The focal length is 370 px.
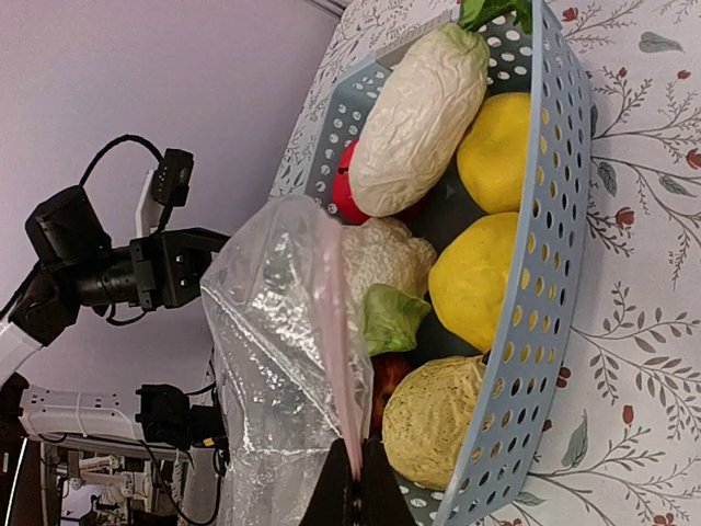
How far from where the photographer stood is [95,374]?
60.6 centimetres

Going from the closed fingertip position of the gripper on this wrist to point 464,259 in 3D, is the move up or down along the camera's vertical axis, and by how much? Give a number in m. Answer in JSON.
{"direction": "up", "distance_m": 0.053}

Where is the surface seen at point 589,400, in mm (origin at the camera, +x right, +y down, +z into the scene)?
(123, 72, 158)

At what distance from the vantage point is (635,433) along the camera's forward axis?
0.131m

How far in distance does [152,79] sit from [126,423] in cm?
55.7

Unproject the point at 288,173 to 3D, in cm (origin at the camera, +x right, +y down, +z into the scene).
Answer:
(-10.4, -14.2, 59.1)

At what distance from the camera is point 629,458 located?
12.9 cm

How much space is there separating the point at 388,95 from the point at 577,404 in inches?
7.53

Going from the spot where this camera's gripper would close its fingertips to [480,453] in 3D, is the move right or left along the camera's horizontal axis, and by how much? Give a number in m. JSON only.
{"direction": "right", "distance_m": 0.051}

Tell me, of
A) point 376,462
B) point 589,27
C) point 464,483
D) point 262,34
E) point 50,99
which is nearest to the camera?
point 376,462

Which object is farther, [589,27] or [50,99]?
[50,99]

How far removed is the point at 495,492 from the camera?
149 millimetres

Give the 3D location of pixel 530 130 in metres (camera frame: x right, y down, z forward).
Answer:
(0.072, -0.052, 0.133)

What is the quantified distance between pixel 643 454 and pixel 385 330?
15.3cm

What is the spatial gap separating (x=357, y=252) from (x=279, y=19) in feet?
2.061

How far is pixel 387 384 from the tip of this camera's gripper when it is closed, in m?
0.127

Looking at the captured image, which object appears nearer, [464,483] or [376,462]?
[376,462]

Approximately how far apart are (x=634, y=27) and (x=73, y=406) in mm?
723

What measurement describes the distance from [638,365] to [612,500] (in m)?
0.070

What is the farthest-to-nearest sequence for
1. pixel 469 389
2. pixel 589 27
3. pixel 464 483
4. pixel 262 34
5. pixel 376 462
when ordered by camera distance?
1. pixel 262 34
2. pixel 589 27
3. pixel 469 389
4. pixel 464 483
5. pixel 376 462

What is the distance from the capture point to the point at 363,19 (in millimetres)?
519

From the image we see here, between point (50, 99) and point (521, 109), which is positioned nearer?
point (521, 109)

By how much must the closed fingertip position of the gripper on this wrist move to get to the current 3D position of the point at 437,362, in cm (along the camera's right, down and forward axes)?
(4.2, 0.0, 9.1)

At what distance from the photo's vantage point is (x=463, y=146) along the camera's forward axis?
196mm

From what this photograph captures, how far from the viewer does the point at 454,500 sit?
0.119m

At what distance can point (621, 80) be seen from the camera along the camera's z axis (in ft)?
0.562

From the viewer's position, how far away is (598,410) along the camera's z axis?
0.498 ft
